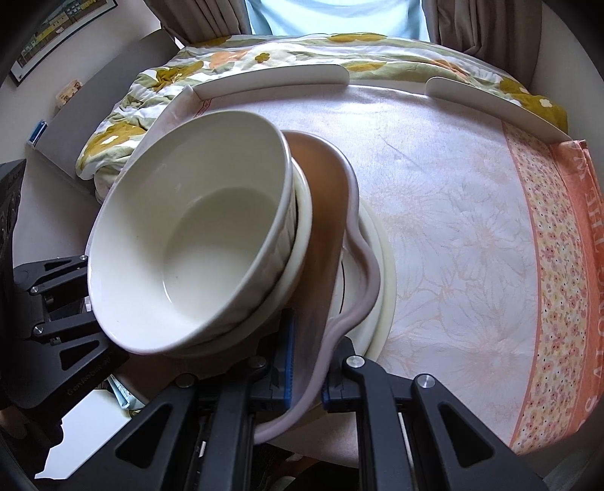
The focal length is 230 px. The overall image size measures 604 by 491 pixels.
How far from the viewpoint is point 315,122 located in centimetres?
22.9

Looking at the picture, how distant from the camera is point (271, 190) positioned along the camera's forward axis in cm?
11.6

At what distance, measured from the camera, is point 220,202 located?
129 millimetres

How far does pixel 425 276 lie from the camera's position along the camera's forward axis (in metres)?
0.150

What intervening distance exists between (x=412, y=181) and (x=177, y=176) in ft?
0.601

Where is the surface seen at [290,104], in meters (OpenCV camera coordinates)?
(-0.017, -0.196, 0.251)

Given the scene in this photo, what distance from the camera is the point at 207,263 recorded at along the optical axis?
11.9 cm

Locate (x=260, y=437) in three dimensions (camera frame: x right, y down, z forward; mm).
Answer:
(-14, 60, 60)

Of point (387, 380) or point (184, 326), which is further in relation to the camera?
point (184, 326)

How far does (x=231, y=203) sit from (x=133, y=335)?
0.088 metres

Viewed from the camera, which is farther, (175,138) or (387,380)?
(175,138)

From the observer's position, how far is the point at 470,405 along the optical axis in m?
0.107

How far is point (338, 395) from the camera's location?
0.064m

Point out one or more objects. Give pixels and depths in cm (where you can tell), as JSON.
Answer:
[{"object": "pink wavy-rimmed plate", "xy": [325, 234]}, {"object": "white tray", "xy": [326, 195]}, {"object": "flowered quilt", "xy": [124, 125], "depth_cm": 62.0}, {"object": "pink floral cloth", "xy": [453, 212], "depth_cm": 16.3}, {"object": "cream bowl", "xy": [196, 234], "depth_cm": 12.7}]

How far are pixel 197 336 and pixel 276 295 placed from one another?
0.104 feet

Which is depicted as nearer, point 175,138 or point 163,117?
point 175,138

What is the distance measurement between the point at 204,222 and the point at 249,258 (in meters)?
0.042

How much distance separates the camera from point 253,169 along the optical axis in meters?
0.115
